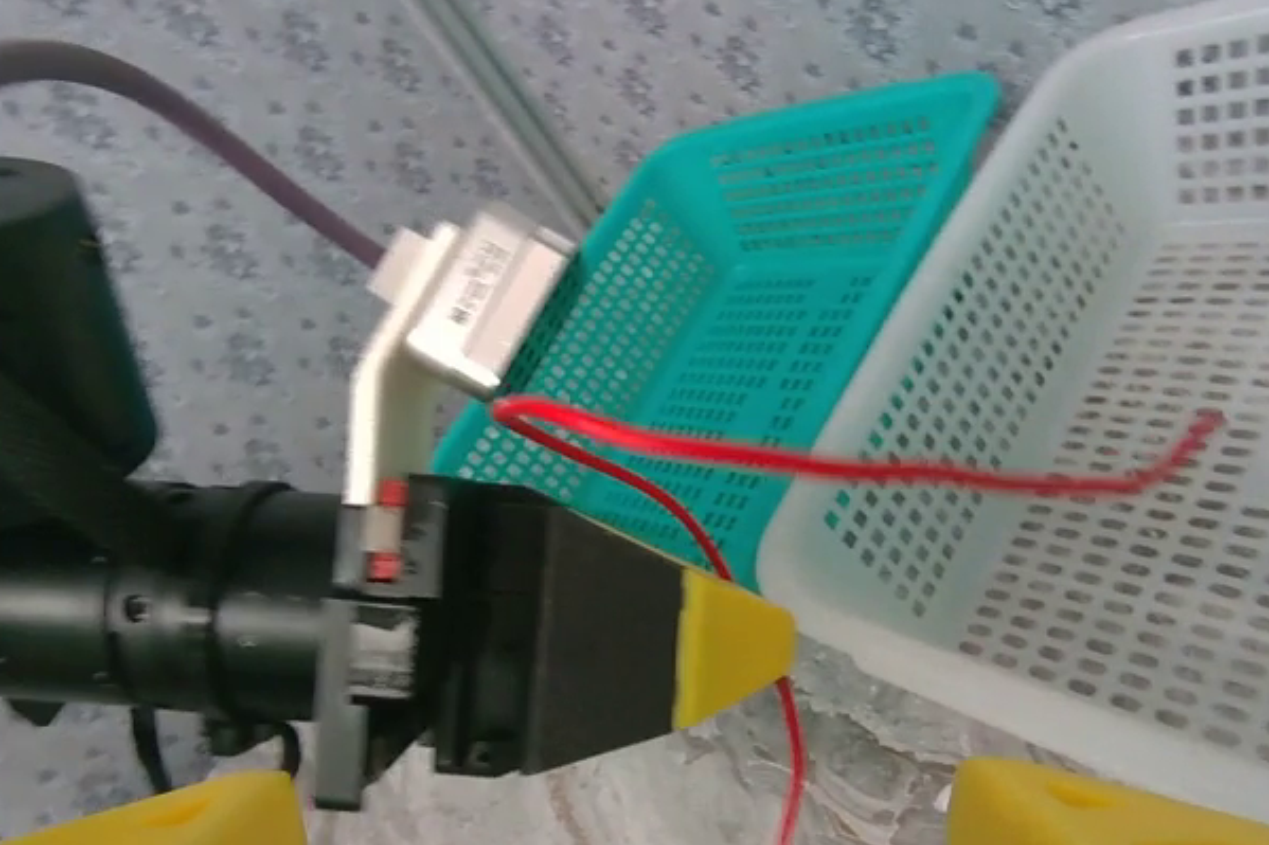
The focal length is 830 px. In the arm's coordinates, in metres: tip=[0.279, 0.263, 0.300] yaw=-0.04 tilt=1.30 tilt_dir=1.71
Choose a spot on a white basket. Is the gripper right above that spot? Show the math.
White basket: pixel (1100, 297)
Going straight down, the gripper lands: below the image
Gap right in the image ≈ 0.138 m
Gap up in the image ≈ 0.328 m
Image right, in the arm's axes = (cos(yaw), sin(yaw)) = (cos(-0.04), sin(-0.04)) = (0.999, -0.040)
Image up, in the arm's axes = (-sin(yaw), cos(yaw)) = (0.040, 0.999)
Move = gap right * image right + gap up * image up = 0.138 * (0.999, -0.040) + 0.328 * (0.040, 0.999) = (0.151, 0.322) m
Target = tip + move = (0.279, 0.263) + (0.151, 0.322) = (0.430, 0.585) m
Distance to move = sqrt(0.151^2 + 0.322^2) = 0.356 m
Lined up (within 0.02 m)? 0.356 >= 0.02, so no
